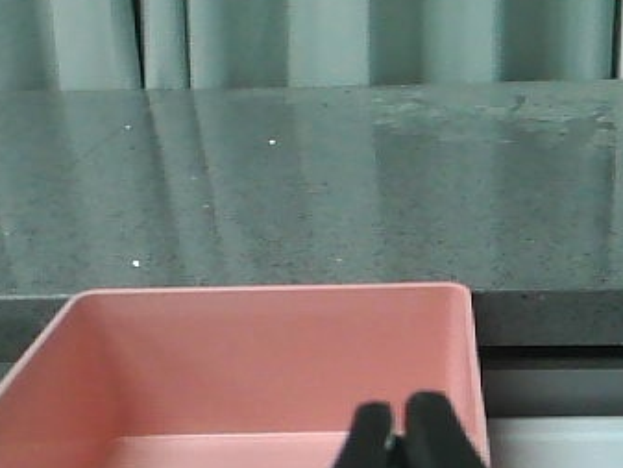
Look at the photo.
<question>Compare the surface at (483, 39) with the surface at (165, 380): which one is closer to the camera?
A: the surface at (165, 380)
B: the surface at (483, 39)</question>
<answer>A</answer>
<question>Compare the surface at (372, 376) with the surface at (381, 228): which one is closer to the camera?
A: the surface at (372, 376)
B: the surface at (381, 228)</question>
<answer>A</answer>
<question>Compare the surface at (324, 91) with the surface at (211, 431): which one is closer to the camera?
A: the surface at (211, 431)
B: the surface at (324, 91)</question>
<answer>A</answer>
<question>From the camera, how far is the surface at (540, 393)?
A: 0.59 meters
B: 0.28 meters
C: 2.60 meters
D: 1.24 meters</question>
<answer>A</answer>
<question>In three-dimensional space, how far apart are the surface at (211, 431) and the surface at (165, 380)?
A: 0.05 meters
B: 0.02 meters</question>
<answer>A</answer>
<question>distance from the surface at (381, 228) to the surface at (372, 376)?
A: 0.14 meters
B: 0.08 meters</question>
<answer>A</answer>
